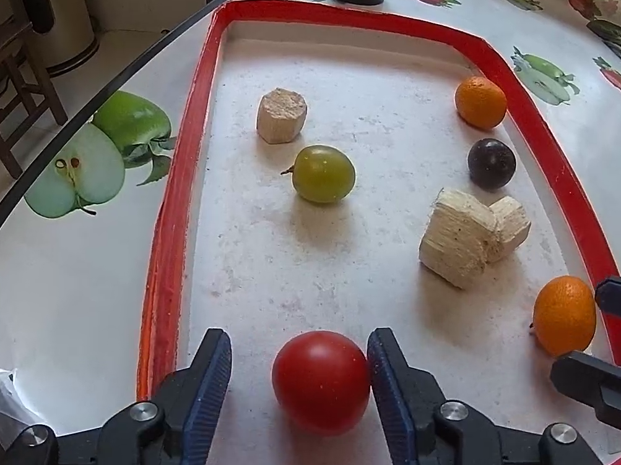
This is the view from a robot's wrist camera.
A list of the two items meant to run from right to left was accidentally written left to right. Which item heads that mistaken list, the green fruit @ <85, 173> or the green grape @ <322, 170>? Format: JSON -> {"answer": "the green fruit"}
In standard image pixel coordinates, would the check x(the green grape @ <322, 170>) < x(the green fruit @ <85, 173>) pass? Format: JSON -> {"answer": "no"}
